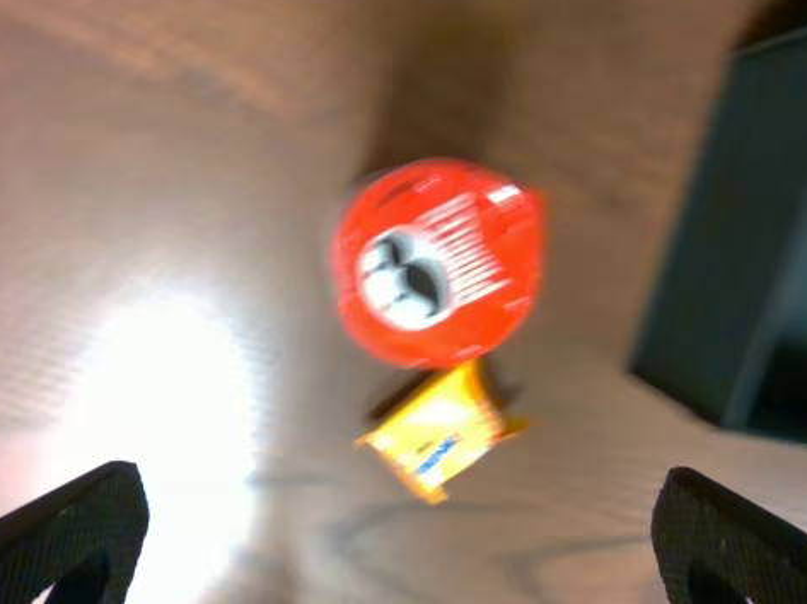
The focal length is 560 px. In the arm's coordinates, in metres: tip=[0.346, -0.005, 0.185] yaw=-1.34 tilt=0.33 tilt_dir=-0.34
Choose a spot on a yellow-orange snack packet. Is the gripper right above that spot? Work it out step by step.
Yellow-orange snack packet: at (447, 425)
Spot straight below the gripper: (323, 295)
Gap right in the picture: about 0.059 m
Gap up in the picture: about -0.064 m
Picture right, in the arm's axes = (cos(yaw), sin(yaw)) = (cos(-1.34), sin(-1.34)) = (0.229, -0.973)
Picture up, in the arm's axes = (-sin(yaw), cos(yaw)) = (0.973, 0.229)
Move = gap right * picture right + gap up * picture up = 0.059 * (0.229, -0.973) + (-0.064) * (0.973, 0.229) = (-0.049, -0.072) m
New position = tip + move = (0.346, -0.005) + (-0.049, -0.072) = (0.297, -0.077) m
Distance to move = sqrt((-0.049)^2 + (-0.072)^2) = 0.087 m
Lined up (within 0.02 m)? 0.087 >= 0.02, so no
